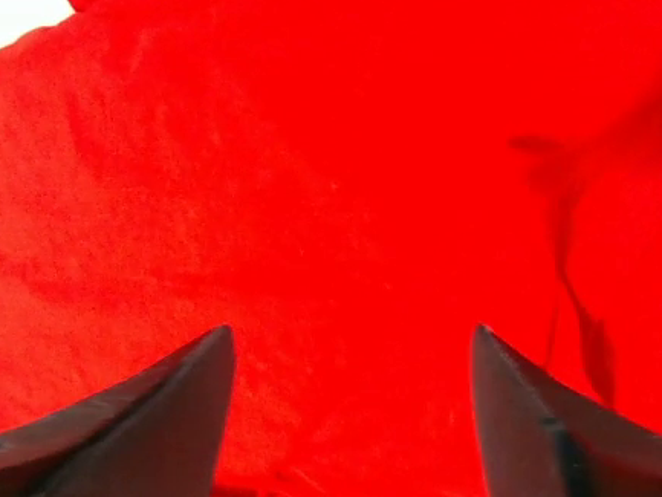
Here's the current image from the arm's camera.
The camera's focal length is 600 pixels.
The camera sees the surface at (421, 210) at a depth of 23.0 cm.
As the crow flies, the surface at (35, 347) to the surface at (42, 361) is 0.9 cm.
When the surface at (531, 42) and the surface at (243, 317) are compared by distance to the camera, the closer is the surface at (531, 42).
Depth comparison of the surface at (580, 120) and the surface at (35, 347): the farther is the surface at (35, 347).
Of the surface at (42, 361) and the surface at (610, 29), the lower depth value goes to the surface at (610, 29).
